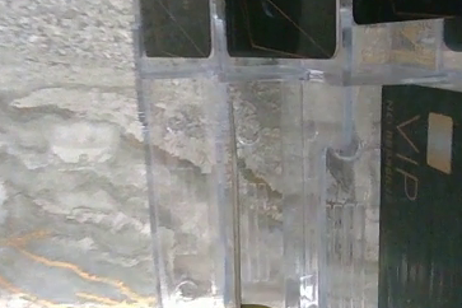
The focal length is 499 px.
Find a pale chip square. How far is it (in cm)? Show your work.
Pixel: (438, 145)
Endpoints: (438, 169), (441, 113)
Size in pixels = √((441 − 438)² + (169 − 113)²) = 56 px
True size ≈ 1.1 cm
Depth = focal length × true size / size in pixels = 499 × 1.1 / 56 = 9.8 cm
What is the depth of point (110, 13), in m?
0.16
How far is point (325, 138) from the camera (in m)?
0.17
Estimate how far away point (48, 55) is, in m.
0.17
